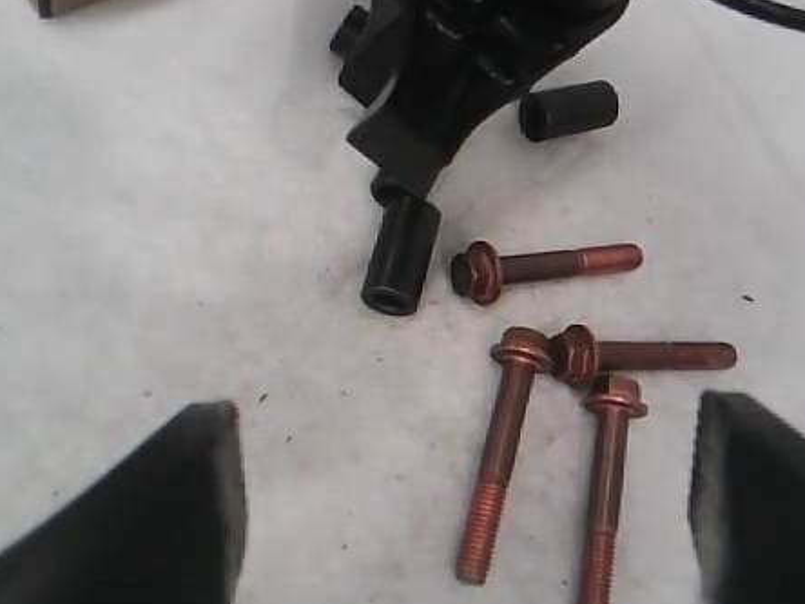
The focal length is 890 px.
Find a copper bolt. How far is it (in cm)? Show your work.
Location: (523, 352)
Edges: (484, 580), (526, 328)
Span in the image = sqrt((526 - 484)^2 + (580 - 328)^2) = 255 px
True span ≈ 7.3 cm
Depth = focal length * true span / span in the image = 890 * 7.3 / 255 = 25.5 cm
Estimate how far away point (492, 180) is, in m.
0.306
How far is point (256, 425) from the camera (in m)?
0.243
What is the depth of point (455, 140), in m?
0.247
